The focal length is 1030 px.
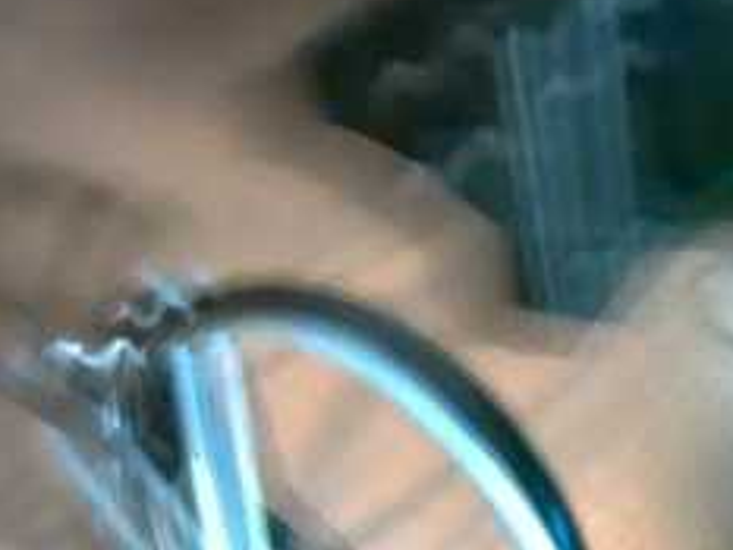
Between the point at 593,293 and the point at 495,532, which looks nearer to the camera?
the point at 593,293

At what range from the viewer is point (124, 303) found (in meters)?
0.34

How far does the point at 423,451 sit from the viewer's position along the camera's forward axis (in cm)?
36.8

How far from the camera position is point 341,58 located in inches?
8.30

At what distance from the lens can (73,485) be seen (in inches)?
12.54

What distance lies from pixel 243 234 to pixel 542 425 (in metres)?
0.13

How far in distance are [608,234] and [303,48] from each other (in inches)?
8.84

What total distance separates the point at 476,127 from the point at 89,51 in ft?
0.70

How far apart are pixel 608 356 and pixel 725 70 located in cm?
25.6

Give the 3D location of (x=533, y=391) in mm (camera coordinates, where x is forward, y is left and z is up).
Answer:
(395, -65, -45)

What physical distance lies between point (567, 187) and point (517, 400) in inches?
8.73

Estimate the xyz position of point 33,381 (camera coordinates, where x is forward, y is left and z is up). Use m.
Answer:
(0.321, 0.093, -0.032)

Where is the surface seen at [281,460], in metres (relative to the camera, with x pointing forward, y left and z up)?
(0.346, 0.027, -0.061)

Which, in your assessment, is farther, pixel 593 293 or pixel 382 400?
pixel 382 400

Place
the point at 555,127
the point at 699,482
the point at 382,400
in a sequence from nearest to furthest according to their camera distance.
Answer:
the point at 555,127 → the point at 382,400 → the point at 699,482

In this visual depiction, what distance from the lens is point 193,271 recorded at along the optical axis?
1.151 ft

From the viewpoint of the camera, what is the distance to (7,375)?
0.32 m

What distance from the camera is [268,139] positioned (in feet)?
1.23

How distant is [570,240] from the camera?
18.1cm

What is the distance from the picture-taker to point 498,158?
17.4 centimetres

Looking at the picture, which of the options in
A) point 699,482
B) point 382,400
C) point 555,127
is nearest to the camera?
point 555,127

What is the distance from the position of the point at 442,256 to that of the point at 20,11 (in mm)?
156

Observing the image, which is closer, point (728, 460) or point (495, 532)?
point (495, 532)
